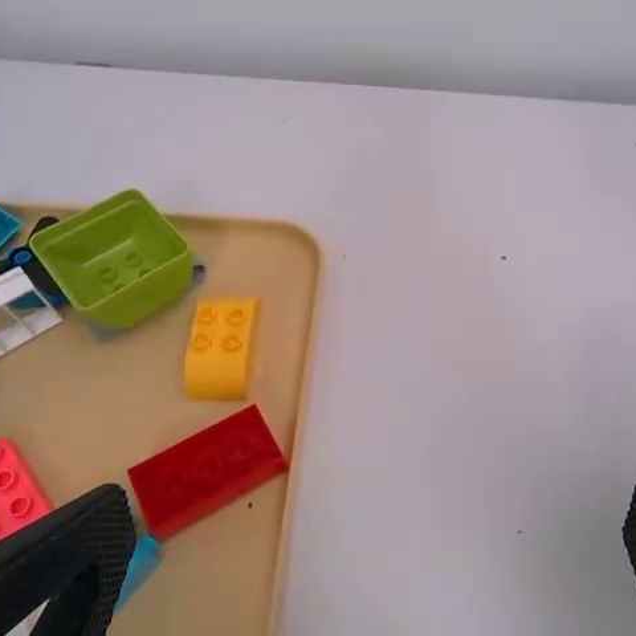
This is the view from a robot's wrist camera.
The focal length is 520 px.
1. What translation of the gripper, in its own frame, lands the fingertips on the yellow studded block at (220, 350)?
The gripper should go 8.4 centimetres to the left, 6.1 centimetres down and 16.9 centimetres forward.
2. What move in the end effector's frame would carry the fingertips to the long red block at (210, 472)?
The fingertips will meet the long red block at (210, 472) after a gripper-frame move of 7.8 centimetres to the left, 9.3 centimetres down and 11.2 centimetres forward.
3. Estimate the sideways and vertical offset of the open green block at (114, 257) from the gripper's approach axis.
The alignment correction needed for the open green block at (114, 257) in the gripper frame is 15.5 centimetres to the left and 2.5 centimetres down.
